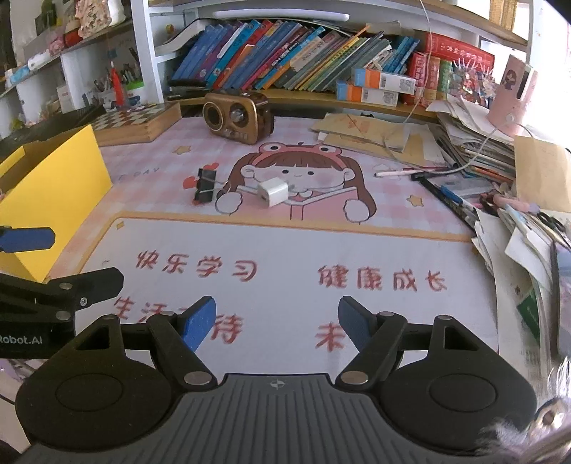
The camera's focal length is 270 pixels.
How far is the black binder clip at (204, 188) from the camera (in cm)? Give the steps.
True span ~ 4.4 cm
Endpoints: (202, 203), (207, 168)
Apparent span = sqrt((207 - 202)**2 + (203 - 168)**2) = 35 px
Distance from the camera = focal length * true span / apparent span = 270 * 4.4 / 35 = 33.9 cm
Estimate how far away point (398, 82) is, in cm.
47.6
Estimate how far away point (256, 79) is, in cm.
58.5
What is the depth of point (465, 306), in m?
0.213
